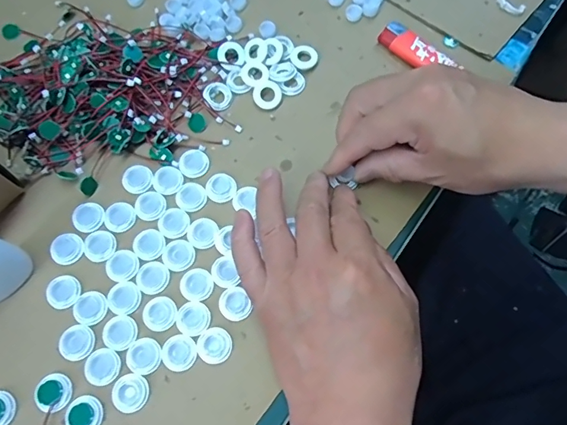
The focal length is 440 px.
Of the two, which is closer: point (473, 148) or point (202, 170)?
point (473, 148)

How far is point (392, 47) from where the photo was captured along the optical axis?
1.221 ft

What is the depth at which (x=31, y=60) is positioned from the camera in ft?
1.205

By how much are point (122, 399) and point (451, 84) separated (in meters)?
0.281

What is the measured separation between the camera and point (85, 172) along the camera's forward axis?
334 mm

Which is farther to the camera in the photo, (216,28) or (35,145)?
(216,28)

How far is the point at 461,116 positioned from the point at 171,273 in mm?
216

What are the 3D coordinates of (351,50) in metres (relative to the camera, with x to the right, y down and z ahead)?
(0.058, -0.139, 0.380)

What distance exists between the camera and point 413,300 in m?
0.275

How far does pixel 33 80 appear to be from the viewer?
1.183 ft

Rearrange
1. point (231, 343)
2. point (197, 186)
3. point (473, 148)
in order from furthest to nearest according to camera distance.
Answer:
point (197, 186) → point (231, 343) → point (473, 148)

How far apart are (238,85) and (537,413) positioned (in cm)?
38.6

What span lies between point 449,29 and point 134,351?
35.8 centimetres

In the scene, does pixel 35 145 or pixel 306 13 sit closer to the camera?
pixel 35 145

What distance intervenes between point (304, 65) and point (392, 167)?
125 mm

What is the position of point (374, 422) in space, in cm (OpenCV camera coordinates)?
(5.0, 11.5, 24.3)

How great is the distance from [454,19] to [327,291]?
27.8cm

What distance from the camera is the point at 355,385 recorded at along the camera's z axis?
24.5cm

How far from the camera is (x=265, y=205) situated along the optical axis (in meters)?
0.290

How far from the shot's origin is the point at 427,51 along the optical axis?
36.5cm

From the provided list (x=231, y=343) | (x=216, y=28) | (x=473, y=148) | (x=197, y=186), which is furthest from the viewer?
(x=216, y=28)

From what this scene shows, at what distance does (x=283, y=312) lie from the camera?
0.873ft

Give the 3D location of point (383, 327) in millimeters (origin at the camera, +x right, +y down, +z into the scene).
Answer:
(56, 65, 249)
